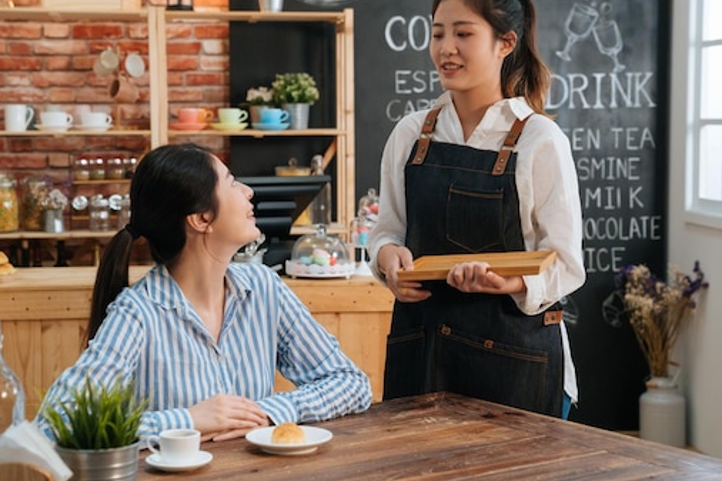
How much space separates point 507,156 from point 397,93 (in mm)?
2540

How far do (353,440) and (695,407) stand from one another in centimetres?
338

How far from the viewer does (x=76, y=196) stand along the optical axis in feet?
16.4

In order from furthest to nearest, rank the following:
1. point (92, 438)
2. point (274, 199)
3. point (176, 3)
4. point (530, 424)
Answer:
point (176, 3)
point (274, 199)
point (530, 424)
point (92, 438)

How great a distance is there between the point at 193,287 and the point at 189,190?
193 millimetres

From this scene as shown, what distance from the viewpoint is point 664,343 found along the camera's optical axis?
5.21m

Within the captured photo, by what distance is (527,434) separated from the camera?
2193mm

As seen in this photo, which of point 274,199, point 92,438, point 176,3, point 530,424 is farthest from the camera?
point 176,3

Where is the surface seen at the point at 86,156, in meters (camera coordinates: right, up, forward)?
(-1.15, 0.35, 4.99)

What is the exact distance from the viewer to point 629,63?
541 centimetres

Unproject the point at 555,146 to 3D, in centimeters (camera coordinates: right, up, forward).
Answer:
(44, 21, 270)

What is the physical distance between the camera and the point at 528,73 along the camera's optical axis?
2.87 meters

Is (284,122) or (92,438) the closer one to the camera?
(92,438)

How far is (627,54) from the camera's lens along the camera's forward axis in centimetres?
540

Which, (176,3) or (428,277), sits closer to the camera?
(428,277)

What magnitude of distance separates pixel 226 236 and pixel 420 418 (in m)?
0.53

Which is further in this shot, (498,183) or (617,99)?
(617,99)

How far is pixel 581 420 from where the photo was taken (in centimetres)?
545

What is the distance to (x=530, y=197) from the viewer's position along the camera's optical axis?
271cm

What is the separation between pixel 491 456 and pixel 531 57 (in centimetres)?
118

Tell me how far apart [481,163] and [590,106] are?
275cm

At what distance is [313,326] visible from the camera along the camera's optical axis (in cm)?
251

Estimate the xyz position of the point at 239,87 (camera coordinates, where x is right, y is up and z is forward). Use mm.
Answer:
(-521, 652, 5098)
